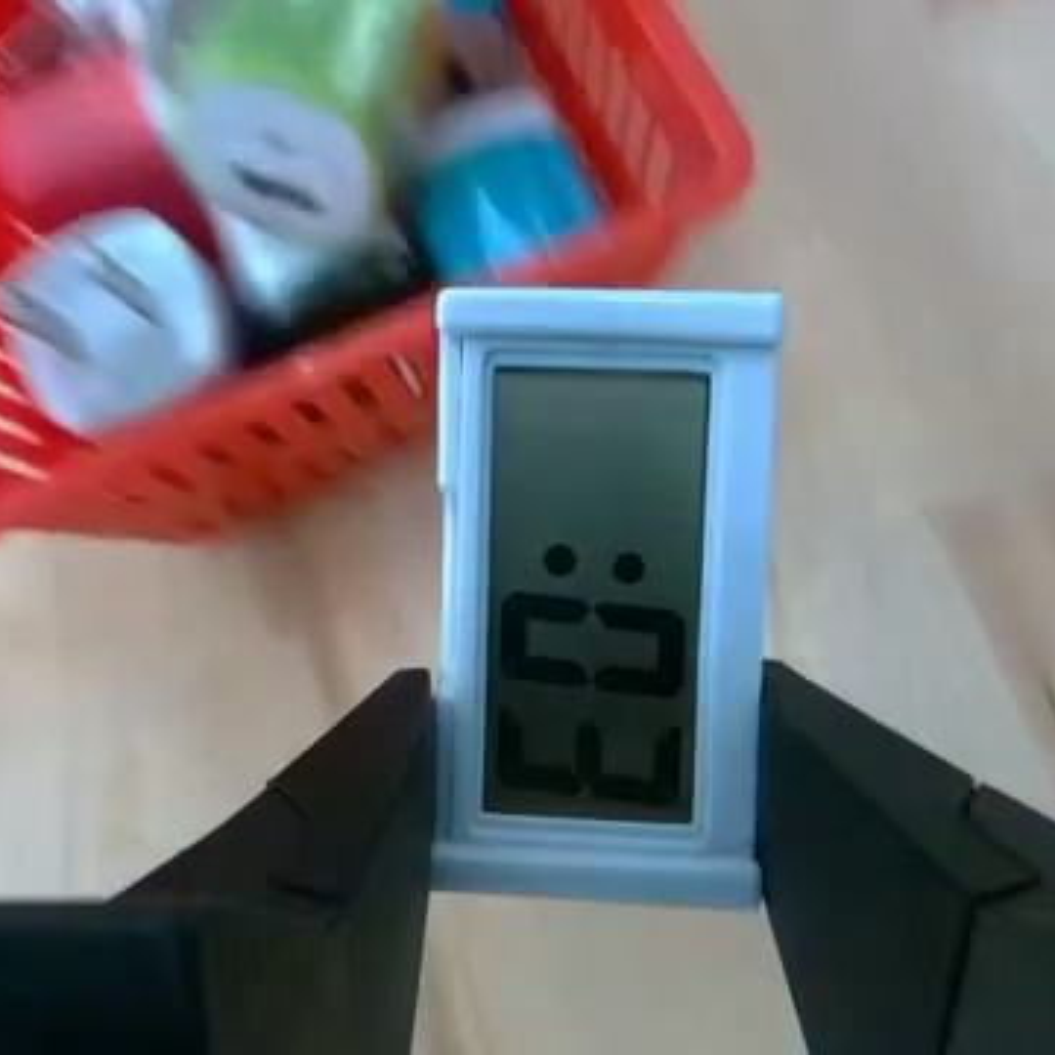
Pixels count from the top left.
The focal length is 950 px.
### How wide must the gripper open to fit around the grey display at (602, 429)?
I'd estimate 2.0 cm.

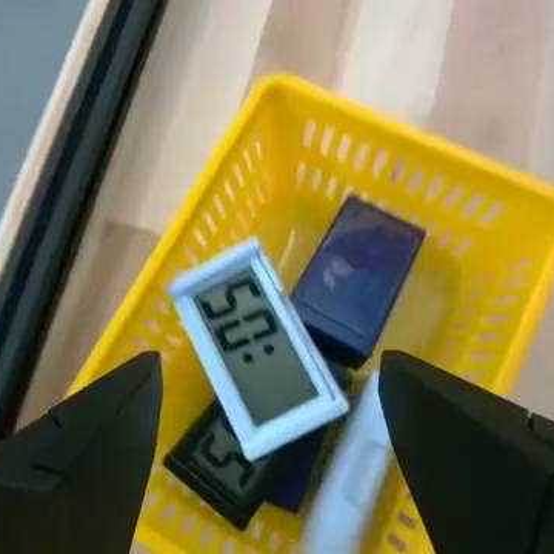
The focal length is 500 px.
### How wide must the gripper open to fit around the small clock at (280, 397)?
I'd estimate 3.3 cm.

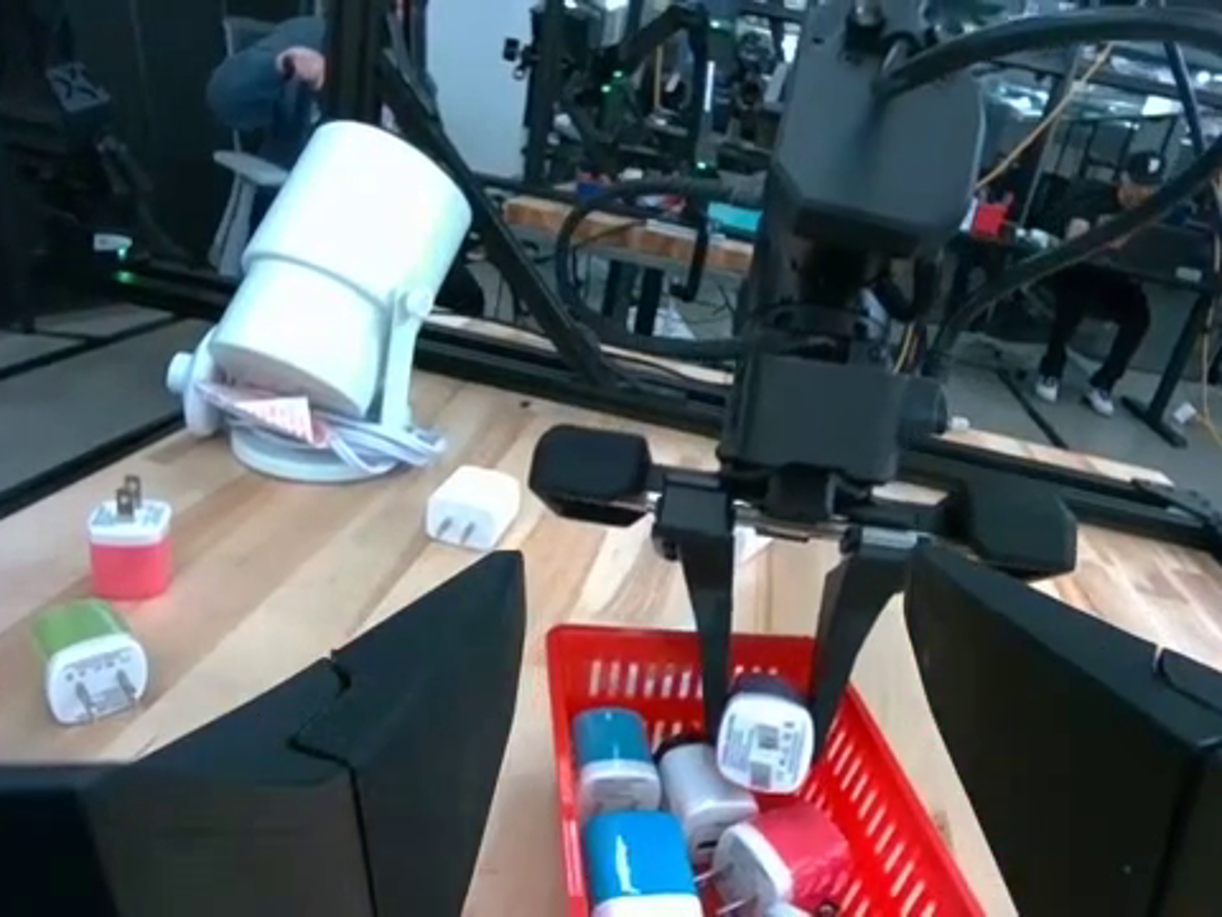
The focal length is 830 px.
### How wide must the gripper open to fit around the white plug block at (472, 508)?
I'd estimate 4.7 cm.

